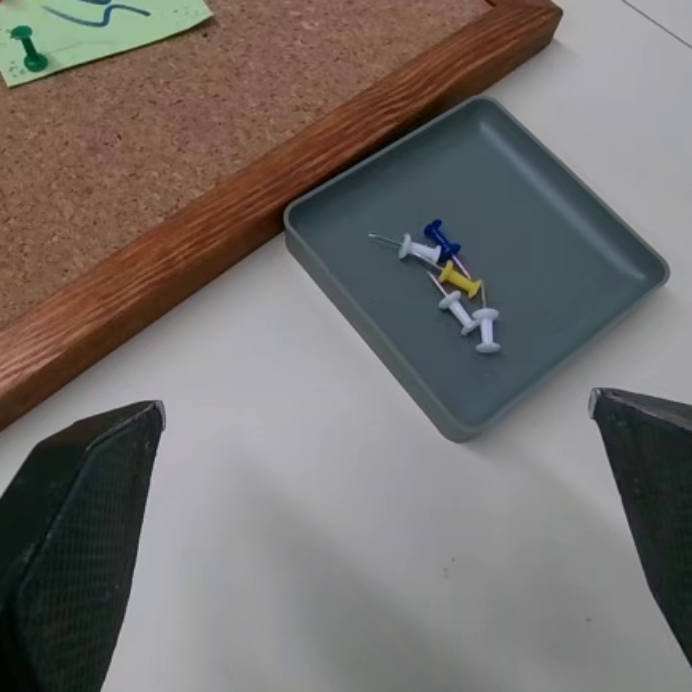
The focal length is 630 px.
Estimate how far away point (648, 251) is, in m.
0.207
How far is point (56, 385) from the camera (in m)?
0.179
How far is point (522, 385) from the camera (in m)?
0.191
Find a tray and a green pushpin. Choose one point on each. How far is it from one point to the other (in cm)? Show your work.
Tray: at (568, 231), depth ≈ 21.3 cm
Green pushpin: at (27, 43), depth ≈ 20.7 cm
Difference across the image ≈ 19.1 cm
Depth difference = 21.3 - 20.7 = 0.6 cm
Total distance = sqrt(difference across the image^2 + depth difference^2) = sqrt(19.1^2 + 0.6^2) = 19.1 cm
